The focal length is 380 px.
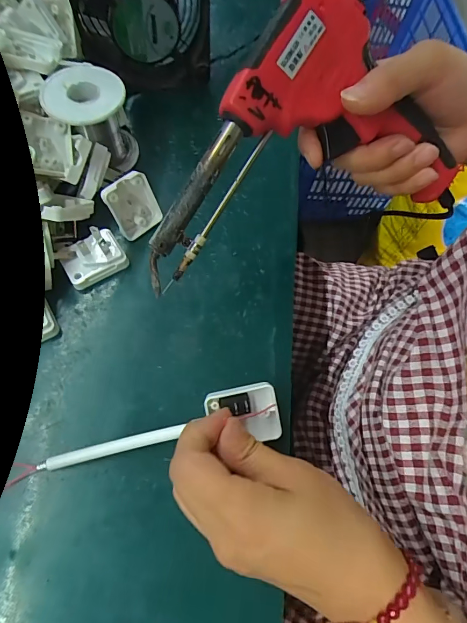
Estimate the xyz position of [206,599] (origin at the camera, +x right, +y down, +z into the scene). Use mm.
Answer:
(-16, 171, 231)

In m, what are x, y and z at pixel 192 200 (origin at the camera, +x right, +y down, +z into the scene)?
(-0.024, -0.063, 0.214)

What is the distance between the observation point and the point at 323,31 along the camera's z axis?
0.20 meters

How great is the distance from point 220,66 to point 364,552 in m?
0.45

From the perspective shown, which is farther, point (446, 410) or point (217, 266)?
point (217, 266)

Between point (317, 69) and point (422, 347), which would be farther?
point (422, 347)

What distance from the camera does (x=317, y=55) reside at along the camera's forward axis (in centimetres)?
20.0

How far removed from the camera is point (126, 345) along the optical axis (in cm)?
29.0

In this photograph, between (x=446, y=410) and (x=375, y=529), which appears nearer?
(x=375, y=529)

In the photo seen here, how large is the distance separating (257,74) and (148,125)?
0.734 ft

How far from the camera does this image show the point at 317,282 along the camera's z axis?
1.391 feet

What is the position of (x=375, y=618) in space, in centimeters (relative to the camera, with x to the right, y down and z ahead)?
(6.7, 14.5, 18.2)

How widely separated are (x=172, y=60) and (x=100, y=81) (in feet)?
0.33

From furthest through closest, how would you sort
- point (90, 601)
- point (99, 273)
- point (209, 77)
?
point (209, 77) → point (99, 273) → point (90, 601)

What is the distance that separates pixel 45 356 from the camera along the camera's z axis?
28.3cm

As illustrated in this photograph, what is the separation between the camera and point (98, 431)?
0.27 metres

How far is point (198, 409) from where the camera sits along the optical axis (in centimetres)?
27.3

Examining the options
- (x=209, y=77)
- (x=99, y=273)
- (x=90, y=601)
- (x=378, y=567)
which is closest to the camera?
(x=378, y=567)

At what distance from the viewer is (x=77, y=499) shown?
0.821ft

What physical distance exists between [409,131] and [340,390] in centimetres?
23.0

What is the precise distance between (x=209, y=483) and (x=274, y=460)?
0.139ft

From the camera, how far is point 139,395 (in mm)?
276

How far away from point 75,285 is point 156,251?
0.11 m
